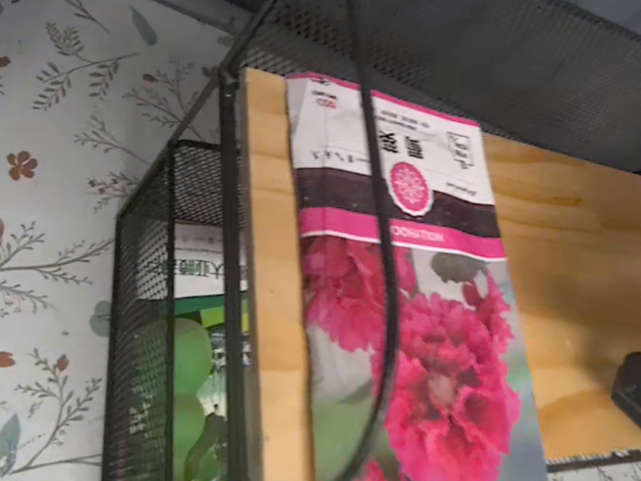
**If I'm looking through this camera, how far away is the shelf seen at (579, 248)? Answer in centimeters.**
34 cm

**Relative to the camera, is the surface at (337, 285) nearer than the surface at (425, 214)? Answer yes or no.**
Yes

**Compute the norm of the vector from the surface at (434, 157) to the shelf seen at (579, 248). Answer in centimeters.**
11 cm

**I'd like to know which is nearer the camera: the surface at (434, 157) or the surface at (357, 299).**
The surface at (357, 299)

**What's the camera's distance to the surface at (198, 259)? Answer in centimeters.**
39 cm

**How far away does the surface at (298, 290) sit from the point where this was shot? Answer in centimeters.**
24 cm

